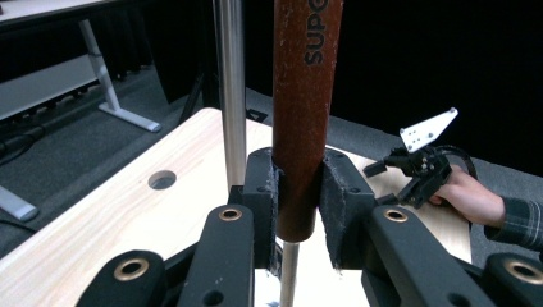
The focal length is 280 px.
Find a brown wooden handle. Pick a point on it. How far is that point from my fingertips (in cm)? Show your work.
Where the fingertips would meet: pixel (296, 169), depth ≈ 11.2 cm
Brown wooden handle: pixel (307, 19), depth ≈ 7.1 cm
Ahead = object depth - fingertip depth = 7.1 - 11.2 = -4.1 cm
Right of the fingertips ≈ -0.1 cm
Down from the fingertips ≈ -4.1 cm
Total distance = √(ahead² + right² + down²) = √((-4.1)² + (-0.1)² + (-4.1)²) = 5.8 cm
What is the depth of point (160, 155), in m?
0.55
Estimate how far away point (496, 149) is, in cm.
114.1
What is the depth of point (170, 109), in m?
1.77
